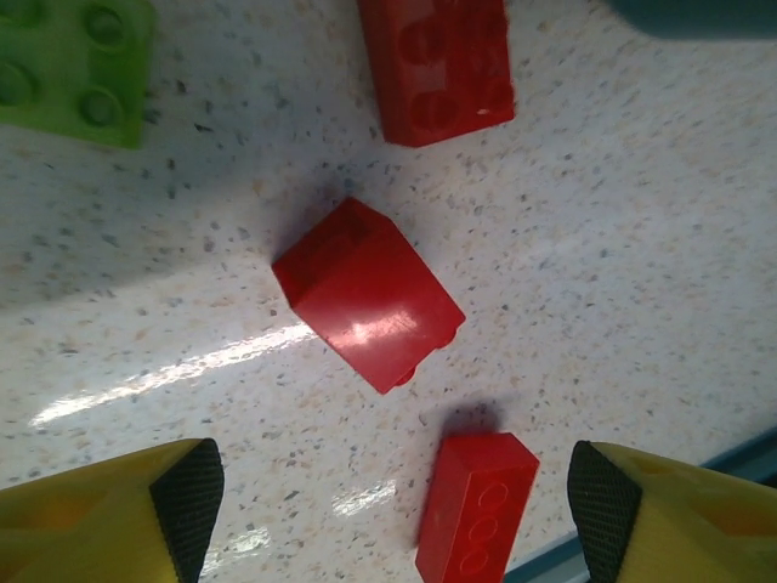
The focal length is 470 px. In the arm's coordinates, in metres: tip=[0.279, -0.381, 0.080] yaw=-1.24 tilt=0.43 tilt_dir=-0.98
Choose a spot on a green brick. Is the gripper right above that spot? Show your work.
Green brick: pixel (74, 55)
Where the gripper would land: (311, 332)
Error right in the picture ~ -0.047 m
Error up in the picture ~ 0.076 m
Picture right, in the arm's axes = (cos(yaw), sin(yaw)) = (cos(-1.24), sin(-1.24)) = (0.325, -0.946)
Picture up, in the arm's axes = (-sin(yaw), cos(yaw)) = (0.946, 0.325)
Move = error right * picture right + error up * picture up = -0.047 * (0.325, -0.946) + 0.076 * (0.946, 0.325) = (0.057, 0.069) m
Goal = tip + move = (0.279, -0.381) + (0.057, 0.069) = (0.336, -0.312) m
Distance to move = sqrt(0.057**2 + 0.069**2) = 0.089 m
Lined up (within 0.02 m)? 0.089 >= 0.02, so no
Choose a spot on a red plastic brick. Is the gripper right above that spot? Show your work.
Red plastic brick: pixel (355, 279)
Where the gripper would land: (311, 332)
Error right in the picture ~ 0.005 m
Error up in the picture ~ 0.027 m
Picture right, in the arm's axes = (cos(yaw), sin(yaw)) = (cos(-1.24), sin(-1.24)) = (0.325, -0.946)
Picture up, in the arm's axes = (-sin(yaw), cos(yaw)) = (0.946, 0.325)
Move = error right * picture right + error up * picture up = 0.005 * (0.325, -0.946) + 0.027 * (0.946, 0.325) = (0.027, 0.004) m
Goal = tip + move = (0.279, -0.381) + (0.027, 0.004) = (0.306, -0.377) m
Distance to move = sqrt(0.027**2 + 0.004**2) = 0.027 m
Lined up (within 0.02 m)? 0.027 >= 0.02, so no
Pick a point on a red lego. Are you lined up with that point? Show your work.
Red lego: pixel (438, 51)
Where the gripper would land: (311, 332)
Error right in the picture ~ 0.031 m
Error up in the picture ~ 0.078 m
Picture right, in the arm's axes = (cos(yaw), sin(yaw)) = (cos(-1.24), sin(-1.24)) = (0.325, -0.946)
Picture up, in the arm's axes = (-sin(yaw), cos(yaw)) = (0.946, 0.325)
Move = error right * picture right + error up * picture up = 0.031 * (0.325, -0.946) + 0.078 * (0.946, 0.325) = (0.084, -0.004) m
Goal = tip + move = (0.279, -0.381) + (0.084, -0.004) = (0.363, -0.385) m
Distance to move = sqrt(0.084**2 + (-0.004)**2) = 0.084 m
Lined up (within 0.02 m)? 0.084 >= 0.02, so no
